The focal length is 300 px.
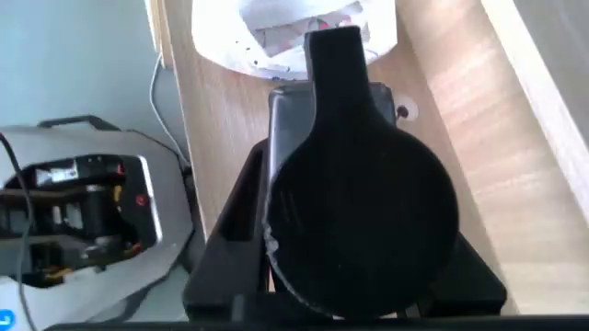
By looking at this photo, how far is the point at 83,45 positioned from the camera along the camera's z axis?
109.8cm

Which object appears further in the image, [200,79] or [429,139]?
[429,139]

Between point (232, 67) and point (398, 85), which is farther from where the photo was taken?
point (398, 85)

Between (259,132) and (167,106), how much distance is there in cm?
82.1

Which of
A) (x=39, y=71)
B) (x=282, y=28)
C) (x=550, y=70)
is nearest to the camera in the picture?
(x=550, y=70)

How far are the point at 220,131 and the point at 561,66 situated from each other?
14.90 inches

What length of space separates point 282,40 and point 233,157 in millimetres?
236

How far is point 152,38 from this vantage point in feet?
3.917

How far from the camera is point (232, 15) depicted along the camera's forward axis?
402 millimetres

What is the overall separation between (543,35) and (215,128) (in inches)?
14.79

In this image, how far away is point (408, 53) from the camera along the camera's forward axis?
59.8 cm

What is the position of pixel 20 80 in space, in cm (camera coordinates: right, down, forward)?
(-90.8, -27.7, 99.3)

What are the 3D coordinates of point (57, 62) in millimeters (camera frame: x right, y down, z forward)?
(-831, -358, 1050)

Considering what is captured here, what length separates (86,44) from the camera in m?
1.103

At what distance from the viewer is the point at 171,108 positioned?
1139 mm

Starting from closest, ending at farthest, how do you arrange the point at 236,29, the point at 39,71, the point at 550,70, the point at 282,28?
the point at 550,70, the point at 236,29, the point at 282,28, the point at 39,71

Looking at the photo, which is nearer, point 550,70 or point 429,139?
point 550,70

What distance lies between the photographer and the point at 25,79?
99.9 centimetres

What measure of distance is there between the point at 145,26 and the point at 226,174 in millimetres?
1092

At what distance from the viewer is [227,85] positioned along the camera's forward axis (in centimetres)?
46.0

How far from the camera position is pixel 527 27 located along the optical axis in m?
0.258

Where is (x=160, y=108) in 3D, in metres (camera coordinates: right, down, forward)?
(-0.499, -0.210, 1.125)

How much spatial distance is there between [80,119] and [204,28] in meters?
0.812
